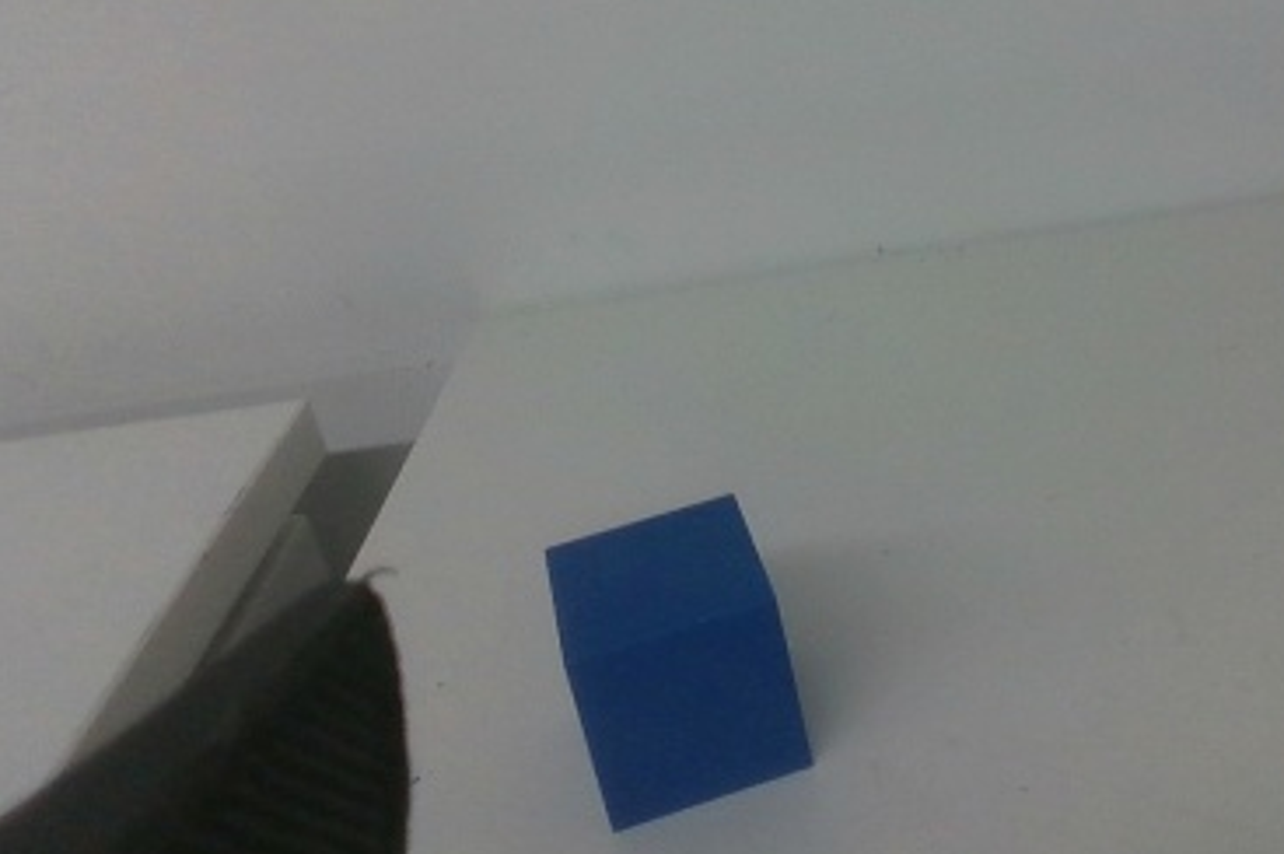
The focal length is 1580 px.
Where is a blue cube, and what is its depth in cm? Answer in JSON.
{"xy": [666, 607], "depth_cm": 36.6}
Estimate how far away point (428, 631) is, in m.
0.467
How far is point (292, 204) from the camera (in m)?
0.646
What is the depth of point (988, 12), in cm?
60.3
